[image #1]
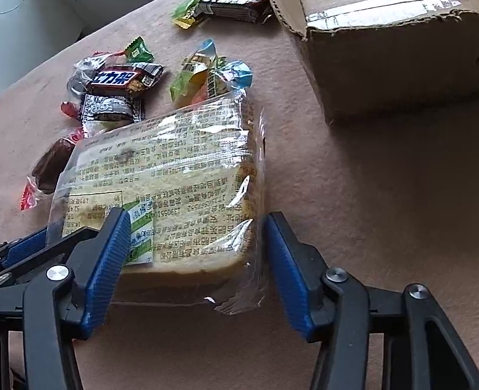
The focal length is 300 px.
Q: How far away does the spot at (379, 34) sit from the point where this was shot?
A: 8.4 centimeters
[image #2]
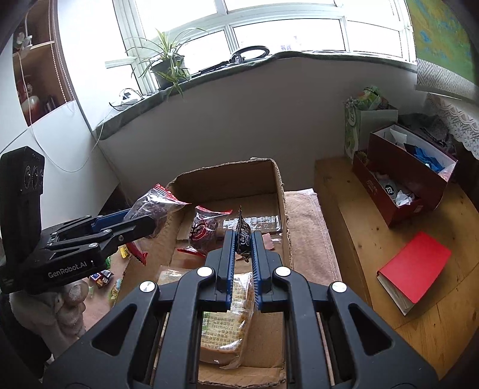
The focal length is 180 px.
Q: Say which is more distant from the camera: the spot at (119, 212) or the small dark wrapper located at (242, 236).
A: the spot at (119, 212)
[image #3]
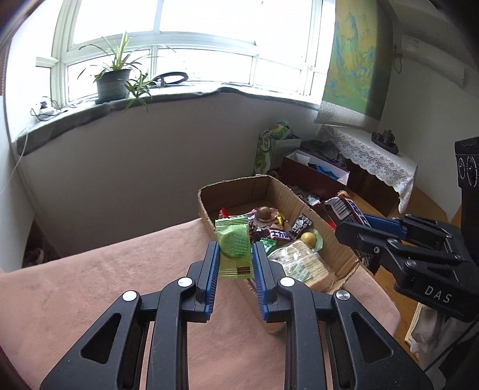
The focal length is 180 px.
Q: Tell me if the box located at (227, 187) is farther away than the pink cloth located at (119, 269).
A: yep
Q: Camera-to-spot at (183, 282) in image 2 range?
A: 6.8 centimeters
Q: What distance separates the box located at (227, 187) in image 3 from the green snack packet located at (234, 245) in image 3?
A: 23.5 centimeters
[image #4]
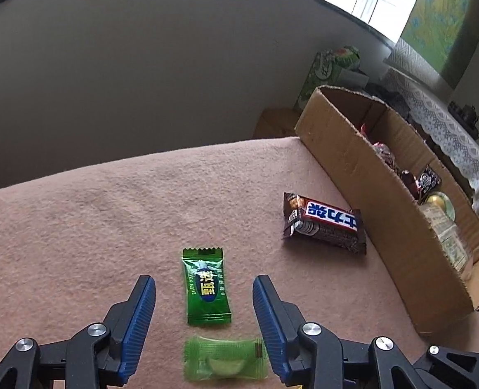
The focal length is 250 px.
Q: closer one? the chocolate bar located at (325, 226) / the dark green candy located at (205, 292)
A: the dark green candy
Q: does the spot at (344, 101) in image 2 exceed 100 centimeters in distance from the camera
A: nope
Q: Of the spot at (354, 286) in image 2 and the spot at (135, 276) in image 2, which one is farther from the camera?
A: the spot at (354, 286) in image 2
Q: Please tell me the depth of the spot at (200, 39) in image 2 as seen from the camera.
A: 99.7 centimeters
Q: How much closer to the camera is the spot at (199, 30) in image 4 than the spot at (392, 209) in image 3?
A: 45.4 centimeters
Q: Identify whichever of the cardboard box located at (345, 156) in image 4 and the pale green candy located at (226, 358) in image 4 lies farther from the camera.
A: the cardboard box
